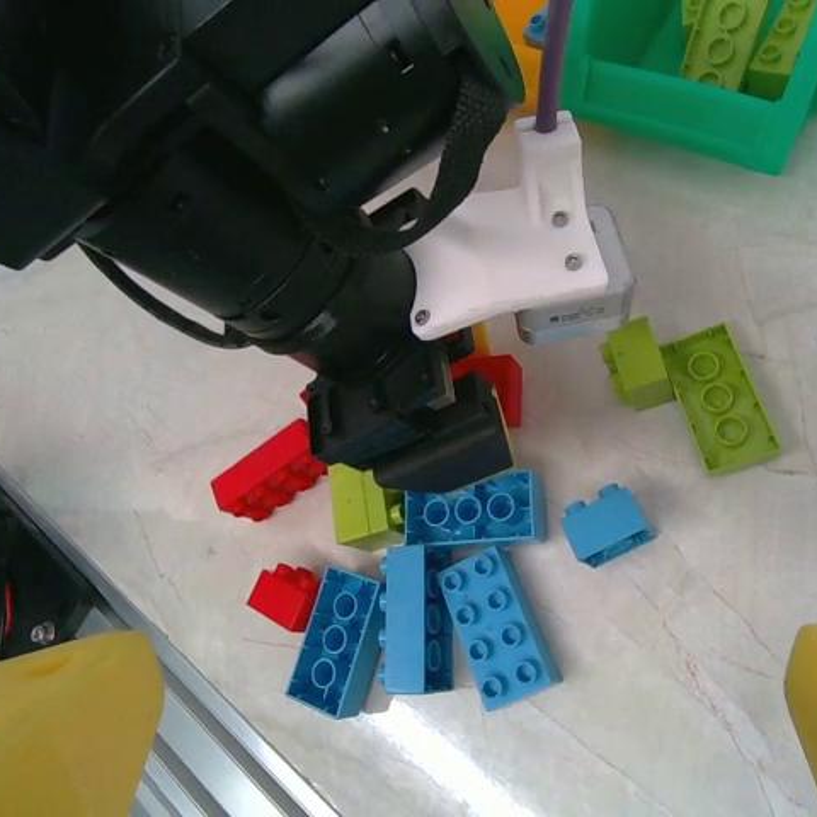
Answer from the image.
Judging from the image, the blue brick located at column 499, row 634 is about 0.063 metres long.
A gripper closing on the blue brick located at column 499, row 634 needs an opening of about 0.033 metres.
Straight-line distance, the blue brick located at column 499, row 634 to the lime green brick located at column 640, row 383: 0.123 metres.
